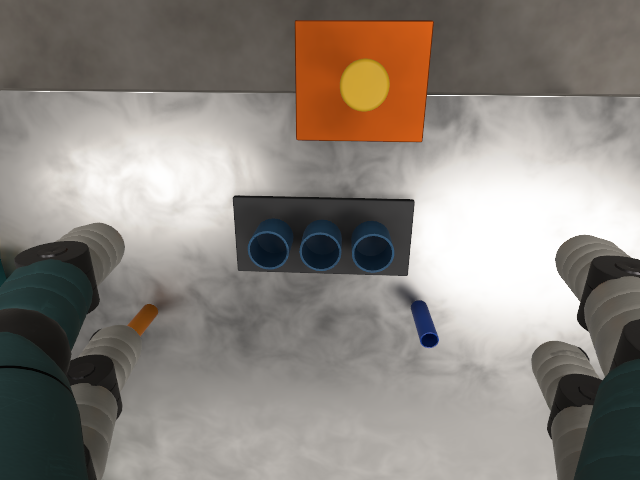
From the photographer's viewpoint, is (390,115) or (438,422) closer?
(390,115)

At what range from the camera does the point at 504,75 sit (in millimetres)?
1198

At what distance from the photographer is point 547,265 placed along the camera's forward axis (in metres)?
0.528

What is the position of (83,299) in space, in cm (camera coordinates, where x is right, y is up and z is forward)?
(-5.5, -1.4, 9.6)

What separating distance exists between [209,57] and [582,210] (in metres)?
1.085

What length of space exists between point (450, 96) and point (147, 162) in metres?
0.362

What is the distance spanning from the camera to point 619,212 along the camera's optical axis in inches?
19.61

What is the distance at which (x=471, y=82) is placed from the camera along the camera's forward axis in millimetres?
1209

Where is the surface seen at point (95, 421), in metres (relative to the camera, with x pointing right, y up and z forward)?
(-0.056, -0.045, 0.104)

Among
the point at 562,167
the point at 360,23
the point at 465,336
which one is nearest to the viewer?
the point at 360,23

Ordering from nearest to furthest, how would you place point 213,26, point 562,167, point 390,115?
point 390,115 → point 562,167 → point 213,26

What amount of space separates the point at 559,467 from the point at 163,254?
525 mm

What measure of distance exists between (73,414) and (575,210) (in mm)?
559

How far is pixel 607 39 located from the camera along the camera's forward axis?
3.775 feet

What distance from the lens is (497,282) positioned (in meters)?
0.540

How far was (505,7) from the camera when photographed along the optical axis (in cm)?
113.6

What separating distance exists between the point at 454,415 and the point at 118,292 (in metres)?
0.517

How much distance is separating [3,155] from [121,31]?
877mm

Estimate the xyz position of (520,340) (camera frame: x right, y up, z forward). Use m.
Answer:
(0.273, -0.137, 0.570)

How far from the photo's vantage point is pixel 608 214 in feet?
1.639

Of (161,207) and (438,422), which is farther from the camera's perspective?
(438,422)

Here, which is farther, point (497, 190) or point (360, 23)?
point (497, 190)

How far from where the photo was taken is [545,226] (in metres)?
0.509
